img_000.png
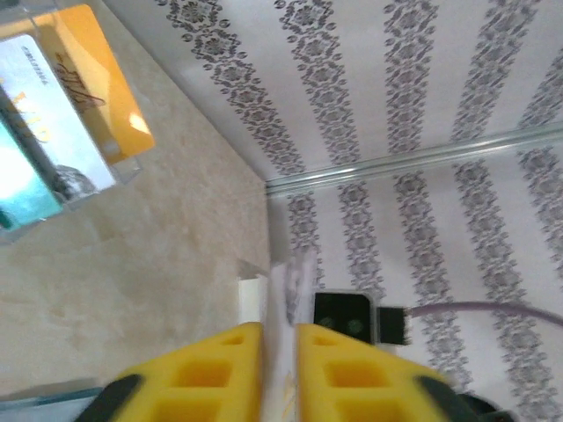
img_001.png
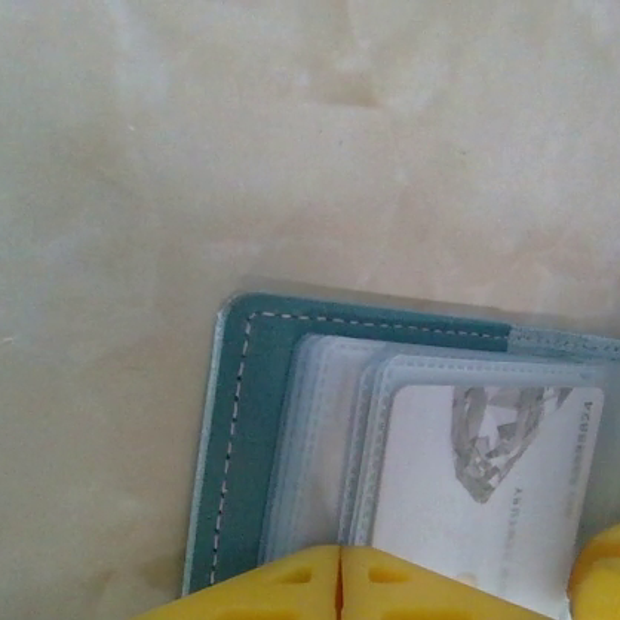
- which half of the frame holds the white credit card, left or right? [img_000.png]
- left
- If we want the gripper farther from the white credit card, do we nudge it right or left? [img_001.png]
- left
